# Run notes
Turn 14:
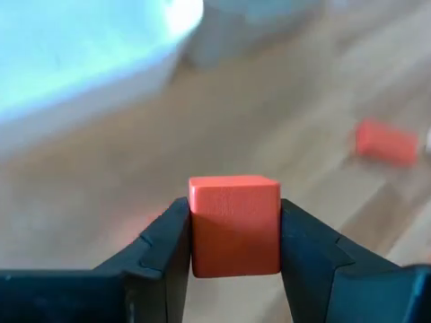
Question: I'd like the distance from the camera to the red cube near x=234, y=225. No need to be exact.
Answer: 4 in

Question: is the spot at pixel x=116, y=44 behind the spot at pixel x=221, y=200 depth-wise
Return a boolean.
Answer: True

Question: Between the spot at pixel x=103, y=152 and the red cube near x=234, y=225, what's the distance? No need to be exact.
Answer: 6 in

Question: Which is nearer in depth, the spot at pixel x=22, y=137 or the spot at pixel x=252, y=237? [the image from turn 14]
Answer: The spot at pixel x=252, y=237

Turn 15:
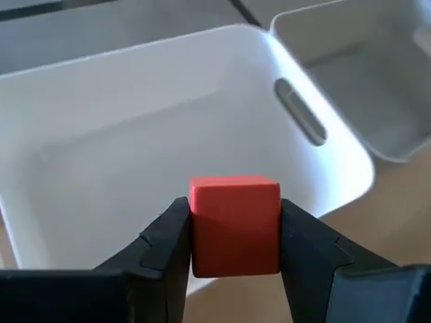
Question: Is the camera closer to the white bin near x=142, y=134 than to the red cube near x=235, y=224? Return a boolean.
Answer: False

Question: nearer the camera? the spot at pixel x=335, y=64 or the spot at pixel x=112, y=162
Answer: The spot at pixel x=112, y=162

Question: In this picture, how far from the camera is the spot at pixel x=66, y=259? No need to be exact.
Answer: 7 in

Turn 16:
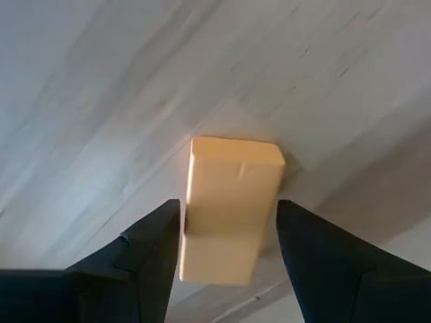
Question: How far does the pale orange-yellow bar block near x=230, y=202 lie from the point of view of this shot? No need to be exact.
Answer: 4 in

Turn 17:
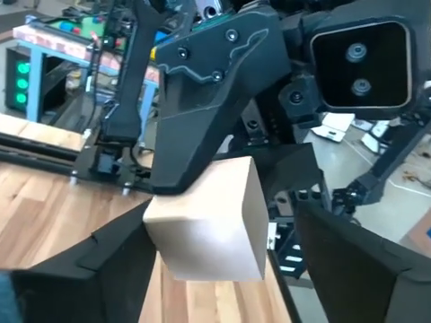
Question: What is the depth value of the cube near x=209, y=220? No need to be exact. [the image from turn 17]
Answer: 3 in

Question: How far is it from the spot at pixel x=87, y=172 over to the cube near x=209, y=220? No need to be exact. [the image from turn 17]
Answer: 22 in

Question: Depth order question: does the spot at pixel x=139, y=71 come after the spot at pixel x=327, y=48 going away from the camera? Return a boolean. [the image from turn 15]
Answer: False

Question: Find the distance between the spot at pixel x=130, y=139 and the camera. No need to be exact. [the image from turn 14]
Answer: 9 in

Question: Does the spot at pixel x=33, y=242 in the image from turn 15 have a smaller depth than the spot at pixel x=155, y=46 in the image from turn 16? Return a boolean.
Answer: False

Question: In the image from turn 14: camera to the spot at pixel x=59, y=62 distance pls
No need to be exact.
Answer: 9 in

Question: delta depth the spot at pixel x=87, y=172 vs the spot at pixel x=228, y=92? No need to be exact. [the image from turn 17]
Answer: 18 in

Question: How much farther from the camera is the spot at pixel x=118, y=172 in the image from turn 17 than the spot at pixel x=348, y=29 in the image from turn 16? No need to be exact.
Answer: 21 in

